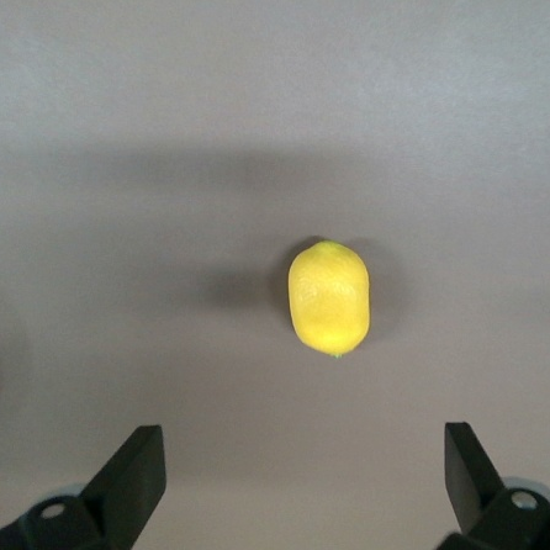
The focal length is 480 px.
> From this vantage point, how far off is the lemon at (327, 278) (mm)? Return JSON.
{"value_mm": 321}
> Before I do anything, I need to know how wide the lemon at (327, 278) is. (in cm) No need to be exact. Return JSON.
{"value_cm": 5}
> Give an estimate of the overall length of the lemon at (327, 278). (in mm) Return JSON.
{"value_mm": 80}
